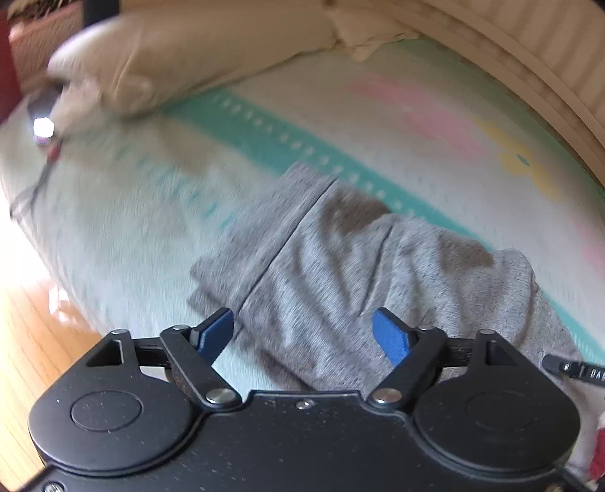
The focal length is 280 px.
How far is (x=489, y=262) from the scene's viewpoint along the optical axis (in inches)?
10.40

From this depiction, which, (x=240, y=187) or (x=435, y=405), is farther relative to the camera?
(x=240, y=187)

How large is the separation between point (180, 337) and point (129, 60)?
13.33 inches

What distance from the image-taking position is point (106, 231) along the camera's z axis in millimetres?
221

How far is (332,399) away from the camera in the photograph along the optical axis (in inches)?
2.44

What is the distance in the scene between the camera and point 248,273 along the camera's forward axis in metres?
0.193

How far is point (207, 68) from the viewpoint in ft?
1.070

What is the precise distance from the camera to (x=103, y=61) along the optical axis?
217 mm

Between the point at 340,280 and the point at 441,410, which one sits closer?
the point at 441,410

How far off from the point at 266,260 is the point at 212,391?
13.9 cm

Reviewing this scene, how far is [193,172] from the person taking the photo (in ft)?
0.943

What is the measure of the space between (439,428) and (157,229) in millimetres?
260

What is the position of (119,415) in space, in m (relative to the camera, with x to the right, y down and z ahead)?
(-0.043, 0.038, 0.046)

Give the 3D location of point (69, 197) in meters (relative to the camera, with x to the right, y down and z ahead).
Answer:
(-0.258, -0.056, 0.223)

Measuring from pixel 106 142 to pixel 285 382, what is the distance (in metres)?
0.337

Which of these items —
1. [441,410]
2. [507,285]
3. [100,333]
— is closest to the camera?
[441,410]

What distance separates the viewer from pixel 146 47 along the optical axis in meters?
0.242
